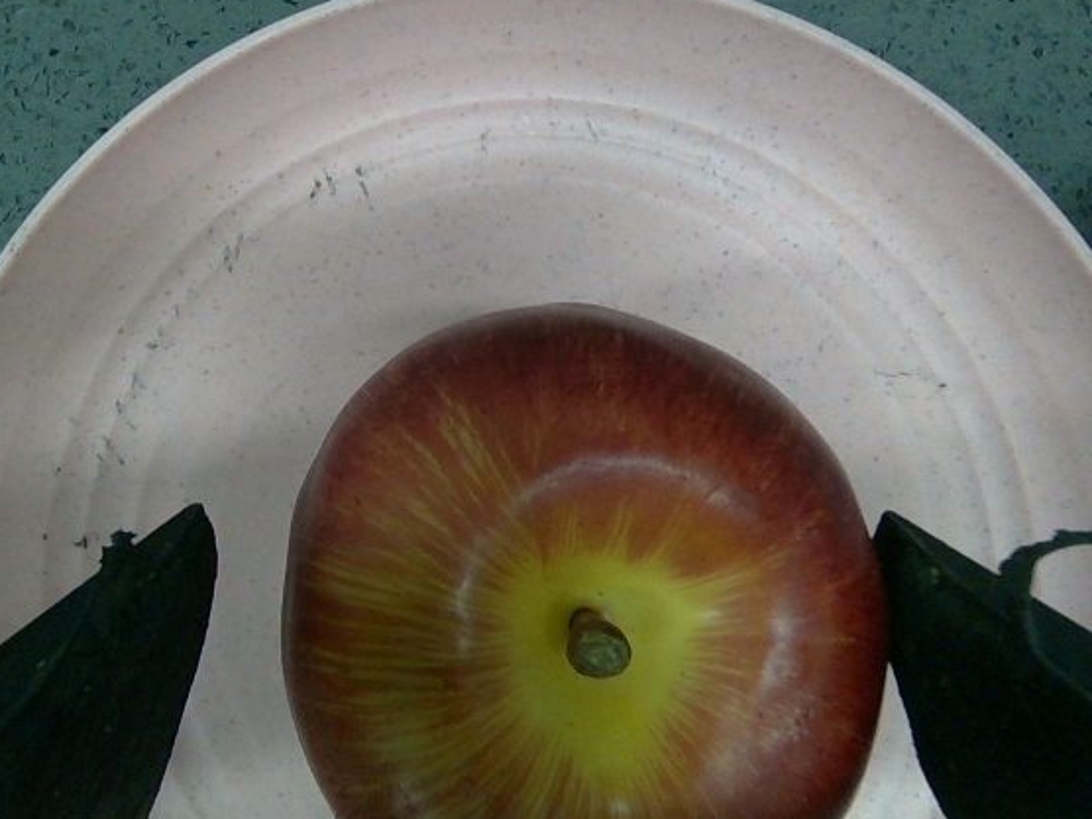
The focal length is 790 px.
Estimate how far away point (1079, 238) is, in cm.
14.3
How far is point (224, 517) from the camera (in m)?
0.15
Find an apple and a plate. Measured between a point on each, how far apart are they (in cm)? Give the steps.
Apple: pixel (588, 613), depth: about 8.3 cm
Plate: pixel (421, 156), depth: about 16.1 cm
Difference in the image plane: about 7.6 cm
Depth difference = 16.1 - 8.3 = 7.8 cm
Total distance = sqrt(difference in the image plane^2 + depth difference^2) = sqrt(7.6^2 + 7.8^2) = 10.9 cm
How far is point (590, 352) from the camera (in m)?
0.09
